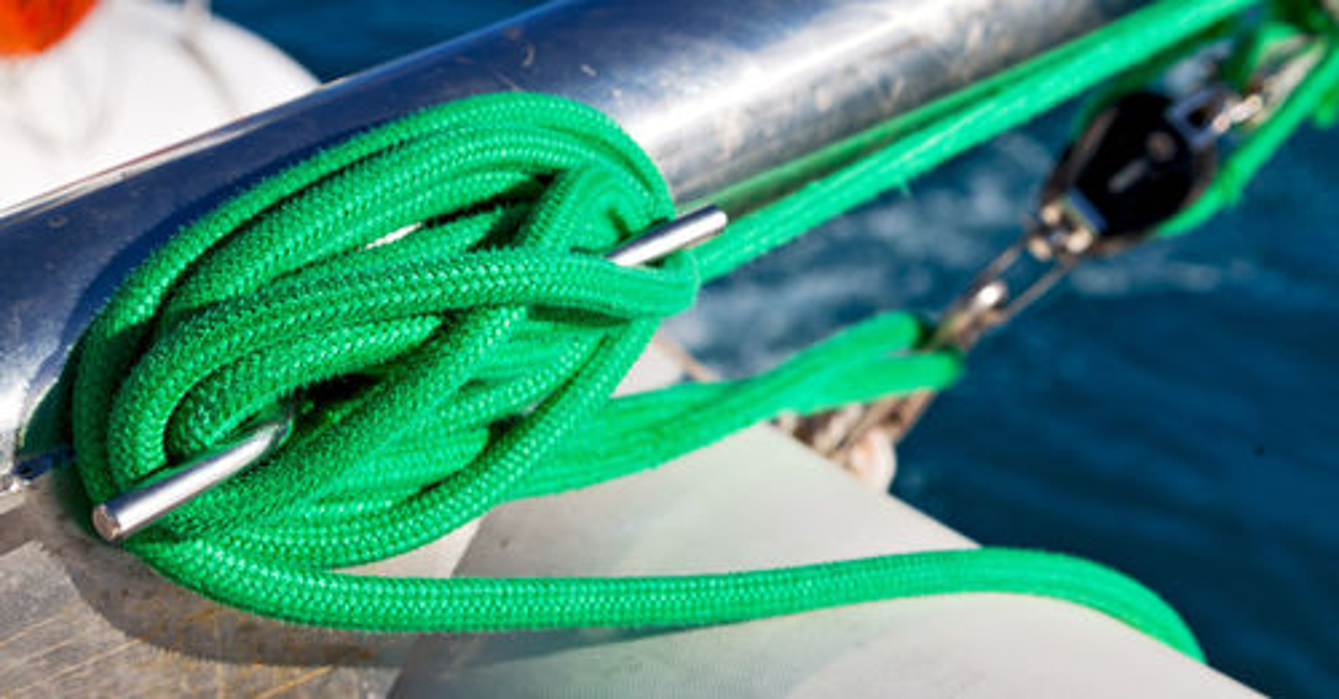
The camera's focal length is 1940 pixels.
- How wide do my fingers need to spread to hold the rope loop located at (386, 328)? No need to be exact.
- Roughly 9 centimetres.
- How big is the metal peg along its longest side? No need to be exact.
- 15 centimetres end to end.
- How far off is the rope loop located at (386, 328) from the metal peg located at (277, 427)? No need to be exact.
- Roughly 3 centimetres in a straight line.
